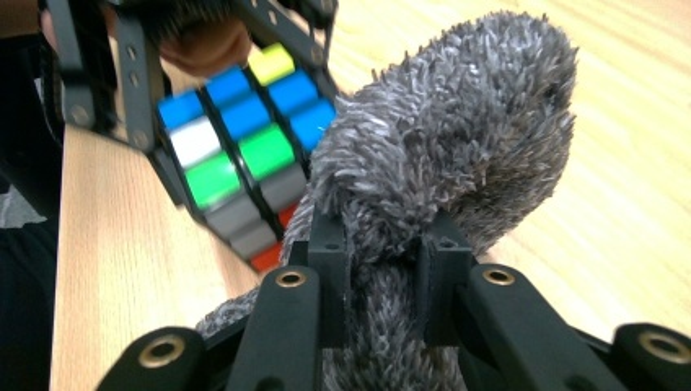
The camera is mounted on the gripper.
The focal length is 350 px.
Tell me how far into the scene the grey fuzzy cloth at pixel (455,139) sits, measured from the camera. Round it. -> 8 cm
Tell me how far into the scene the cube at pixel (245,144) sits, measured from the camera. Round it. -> 12 cm
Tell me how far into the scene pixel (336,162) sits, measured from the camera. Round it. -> 8 cm
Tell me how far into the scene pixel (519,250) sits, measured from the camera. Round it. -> 19 cm
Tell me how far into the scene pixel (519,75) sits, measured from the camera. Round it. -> 8 cm
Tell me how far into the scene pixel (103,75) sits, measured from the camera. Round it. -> 14 cm
